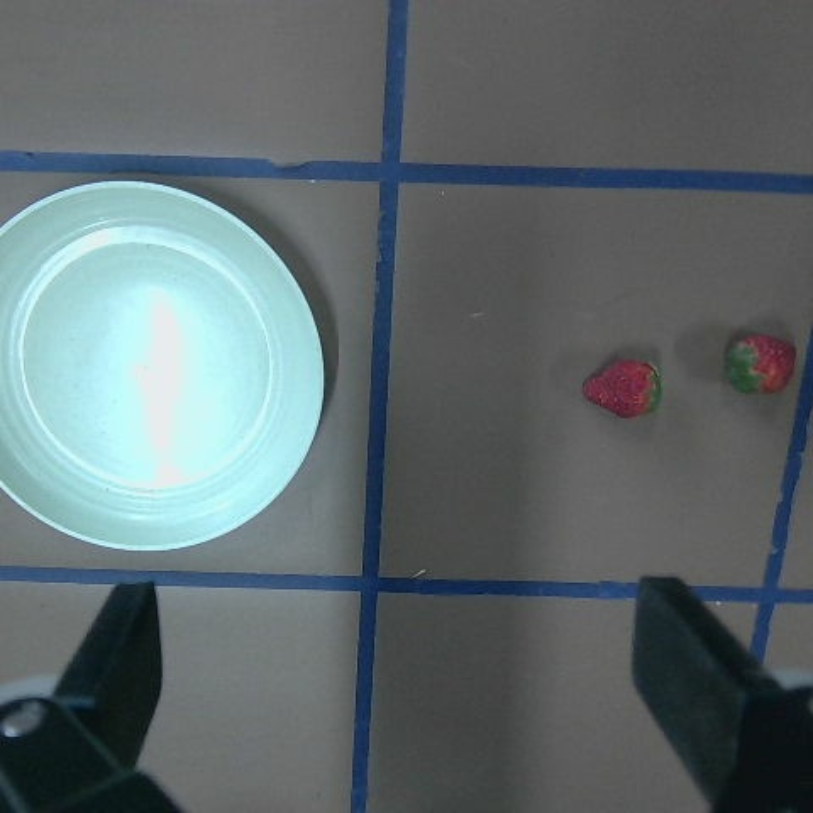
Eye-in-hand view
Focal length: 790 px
Q1. How far must the fingertips go to be at the strawberry at (x=624, y=388)?
A1. 29.3 cm.

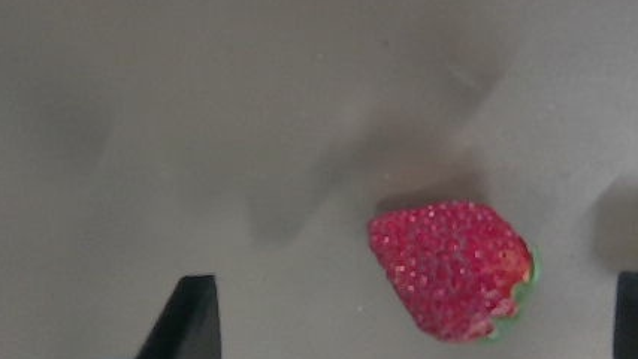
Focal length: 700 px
Q2. How far must the fingertips go to be at the strawberry at (x=460, y=268)?
A2. 1.6 cm.

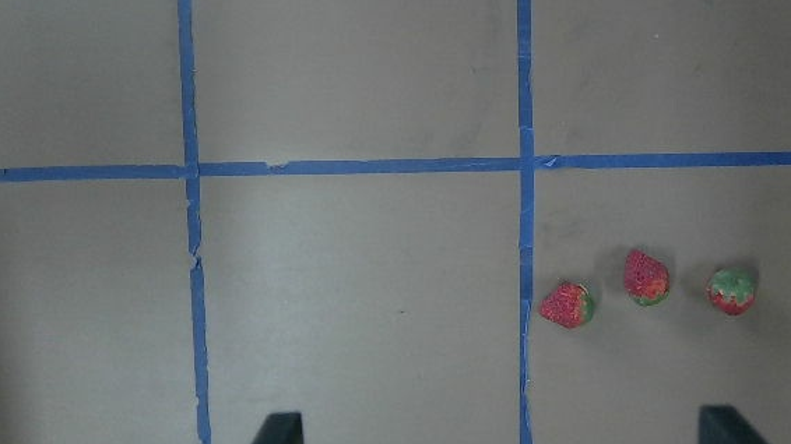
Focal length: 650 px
Q3. How far must the fingertips go to be at the strawberry at (x=568, y=306)?
A3. 30.3 cm.

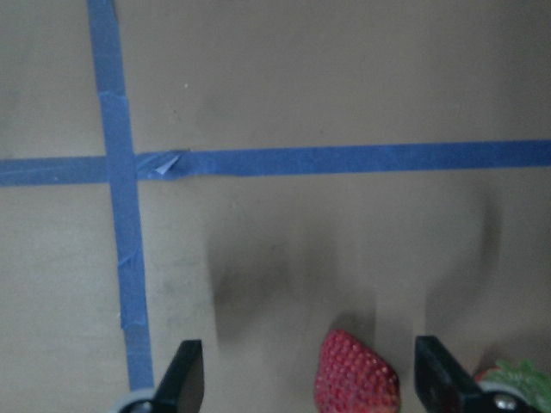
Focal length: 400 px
Q4. How far must the fingertips go to be at the strawberry at (x=356, y=382)?
A4. 2.7 cm.

